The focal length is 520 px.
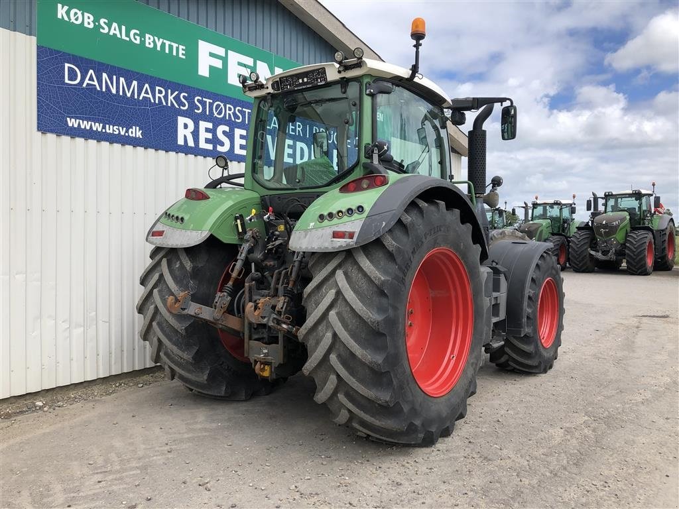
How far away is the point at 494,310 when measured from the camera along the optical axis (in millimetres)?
4664

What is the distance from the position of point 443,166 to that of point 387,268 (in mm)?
1902

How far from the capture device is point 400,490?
2.76m

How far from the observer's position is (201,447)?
11.0 ft

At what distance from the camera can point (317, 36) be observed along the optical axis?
7.39m

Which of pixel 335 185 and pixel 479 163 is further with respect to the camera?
pixel 479 163

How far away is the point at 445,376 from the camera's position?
3.65m

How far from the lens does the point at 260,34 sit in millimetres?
6547

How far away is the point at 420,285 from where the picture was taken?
382cm

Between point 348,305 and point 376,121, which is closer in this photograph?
point 348,305

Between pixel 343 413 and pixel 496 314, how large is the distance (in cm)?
225

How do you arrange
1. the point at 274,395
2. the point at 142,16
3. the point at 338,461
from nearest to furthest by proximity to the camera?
the point at 338,461 < the point at 274,395 < the point at 142,16

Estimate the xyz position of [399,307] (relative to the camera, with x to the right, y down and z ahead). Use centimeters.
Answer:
(34, 30, 297)

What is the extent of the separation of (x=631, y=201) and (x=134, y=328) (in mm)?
17750

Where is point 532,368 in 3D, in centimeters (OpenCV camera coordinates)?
(187, 110, 502)

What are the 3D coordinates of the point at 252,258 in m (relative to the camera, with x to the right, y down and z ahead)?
(-0.62, 0.03, 3.72)

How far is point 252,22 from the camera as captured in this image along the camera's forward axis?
6.41 m

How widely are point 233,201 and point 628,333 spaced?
6.02 m

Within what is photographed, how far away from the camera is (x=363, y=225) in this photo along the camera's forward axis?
2.88 metres

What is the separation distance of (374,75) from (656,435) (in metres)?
3.16

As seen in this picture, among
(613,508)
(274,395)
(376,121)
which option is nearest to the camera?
(613,508)

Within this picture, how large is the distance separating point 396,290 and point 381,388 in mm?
553

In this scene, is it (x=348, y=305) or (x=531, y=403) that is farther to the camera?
(x=531, y=403)
